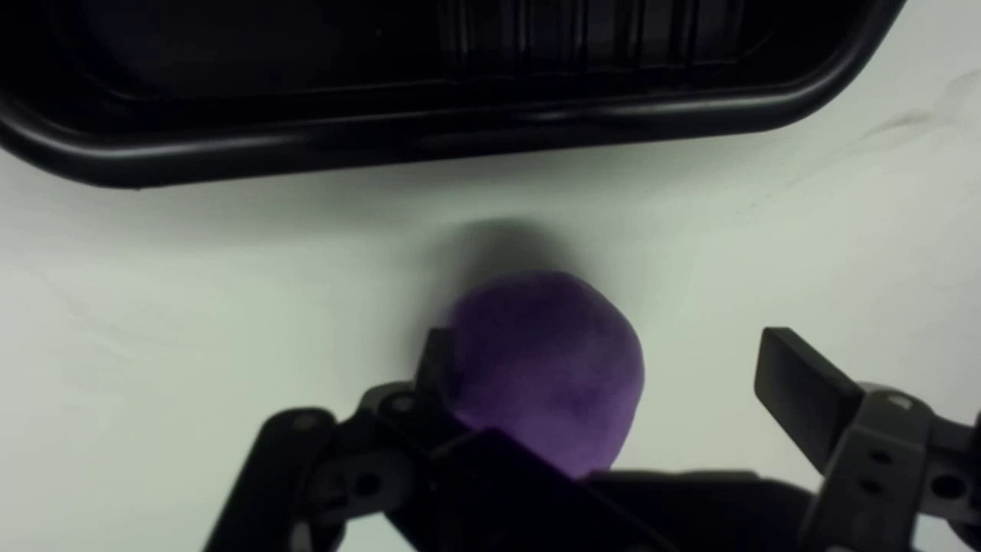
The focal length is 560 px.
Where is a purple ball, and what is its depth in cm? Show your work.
Position in the image: (546, 386)
Edge pixels: (451, 316), (635, 408)
Size in pixels = √((635 − 451)² + (408 − 316)²) = 206 px
Real size ≈ 5.9 cm
Depth = focal length × real size ÷ size in pixels = 560 × 5.9 ÷ 206 = 16.0 cm
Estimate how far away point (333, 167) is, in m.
0.145
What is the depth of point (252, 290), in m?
0.190
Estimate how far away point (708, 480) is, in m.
0.097
